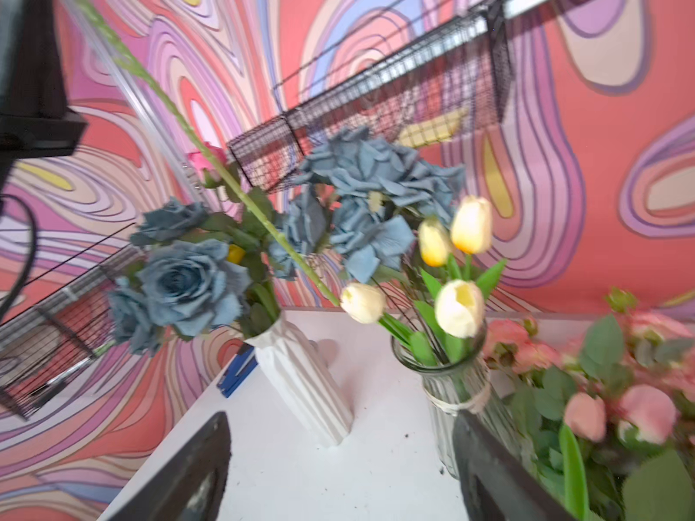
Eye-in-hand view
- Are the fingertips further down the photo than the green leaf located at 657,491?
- No.
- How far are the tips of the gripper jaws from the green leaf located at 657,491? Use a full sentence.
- The green leaf located at 657,491 lies roughly 336 millimeters from the fingertips.
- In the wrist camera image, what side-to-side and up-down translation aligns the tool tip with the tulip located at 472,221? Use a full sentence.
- In the wrist camera view, aligning the jaws with the tulip located at 472,221 takes a move of 106 millimeters to the right and 6 millimeters up.
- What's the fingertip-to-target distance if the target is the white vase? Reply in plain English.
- Straight-line range from the fingertips to the white vase: 347 millimeters.
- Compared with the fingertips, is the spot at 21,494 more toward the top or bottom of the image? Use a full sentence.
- The spot at 21,494 is nearer the bottom of the image than the fingertips.
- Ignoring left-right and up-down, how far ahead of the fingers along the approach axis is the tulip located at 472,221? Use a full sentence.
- The along-axis distance from the fingertips to the tulip located at 472,221 works out to 170 millimeters.
